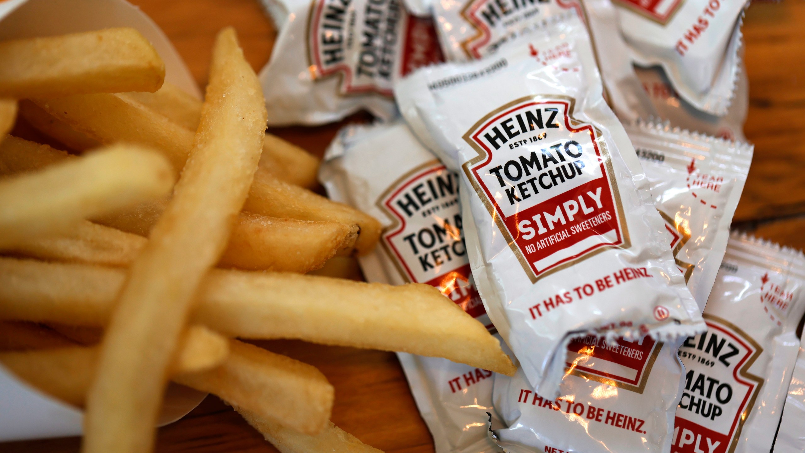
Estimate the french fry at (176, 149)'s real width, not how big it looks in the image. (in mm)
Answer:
8 millimeters
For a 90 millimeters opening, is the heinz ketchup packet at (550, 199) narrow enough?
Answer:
Yep
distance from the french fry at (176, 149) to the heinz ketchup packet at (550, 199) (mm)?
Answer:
84 millimeters
